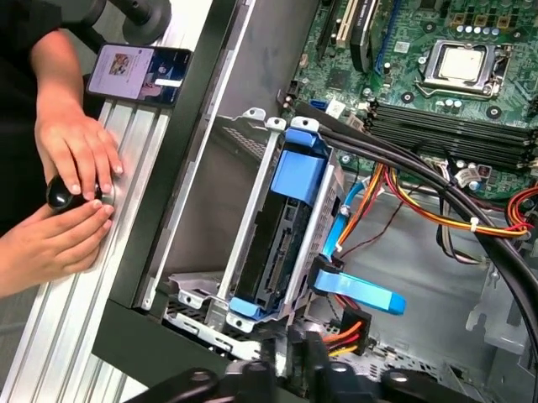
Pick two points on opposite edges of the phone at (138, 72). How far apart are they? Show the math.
Physical size ≈ 7.7 cm
Edges: (133, 100), (143, 46)
Size in pixels = √((143 − 133)² + (100 − 46)²) = 55 px
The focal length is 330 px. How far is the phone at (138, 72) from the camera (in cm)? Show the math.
Distance = focal length × physical size ÷ size in pixels = 330 × 7.7 ÷ 55 = 46.2 cm
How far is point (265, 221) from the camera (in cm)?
20.2
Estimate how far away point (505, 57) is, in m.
0.298
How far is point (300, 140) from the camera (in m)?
0.194
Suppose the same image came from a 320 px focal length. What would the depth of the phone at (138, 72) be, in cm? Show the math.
Distance = focal length × physical size ÷ size in pixels = 320 × 7.7 ÷ 55 = 44.8 cm
